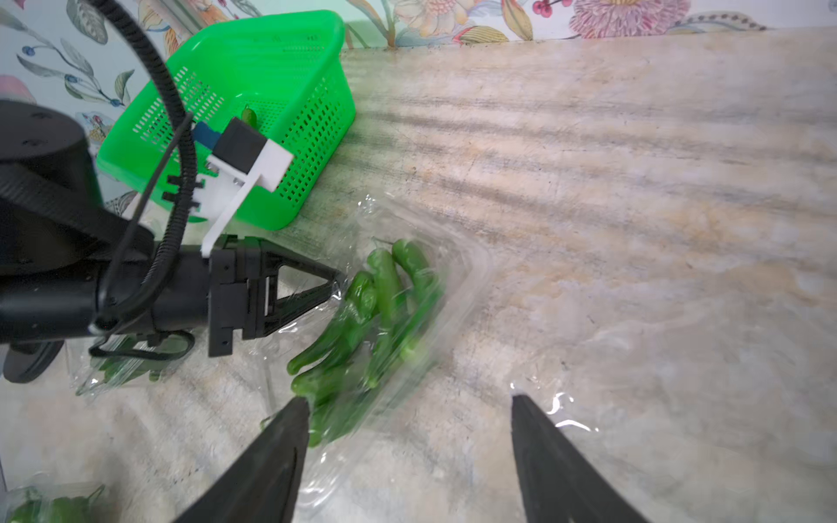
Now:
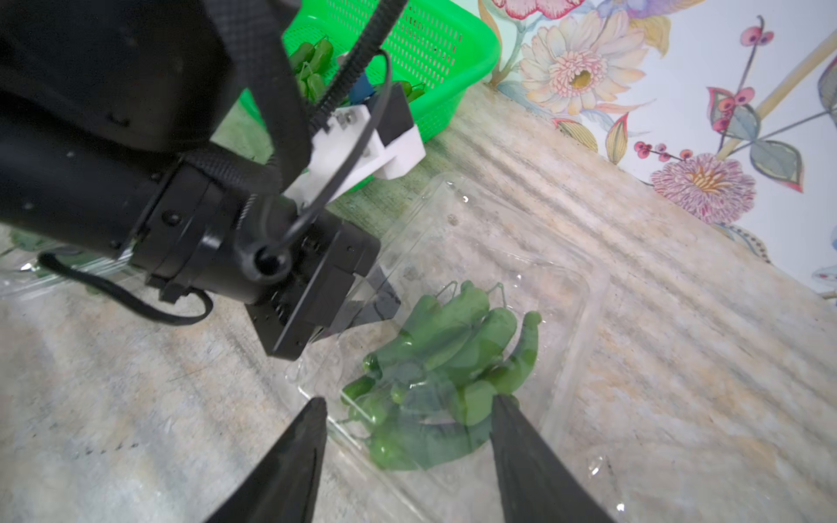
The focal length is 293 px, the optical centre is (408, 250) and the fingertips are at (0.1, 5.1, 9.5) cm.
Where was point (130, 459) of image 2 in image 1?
[196, 479]
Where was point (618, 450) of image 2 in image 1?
[570, 343]
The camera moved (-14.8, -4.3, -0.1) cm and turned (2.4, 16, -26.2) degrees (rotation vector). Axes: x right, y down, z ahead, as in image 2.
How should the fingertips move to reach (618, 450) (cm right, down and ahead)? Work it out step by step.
Same point in image 1: (570, 343)
Lens distortion: small
Corrected for the turn = (570, 343) rotated by (-2.4, -16, 26.2) degrees = (425, 389)
Parallax in x = 425 - 618 = -193 px
Pixels from centre = 425 - 408 = 17 px
Depth = (focal length * move right - pixels from centre * move ahead) / parallax = (293 * (-14.8) - 17 * (-0.1)) / (-193) = (-4336.4 - (-1.7)) / (-193) = -4334.7 / (-193) = 22.5 cm
Right of the camera: about 16.2 cm
Down from the camera: about 14.4 cm
From the fingertips = (right, down, depth) - fingertips = (16.2, 14.4, 22.5) - (0.1, 5.1, 9.5) = (16.1, 9.3, 13.0) cm
Between the fingers? no
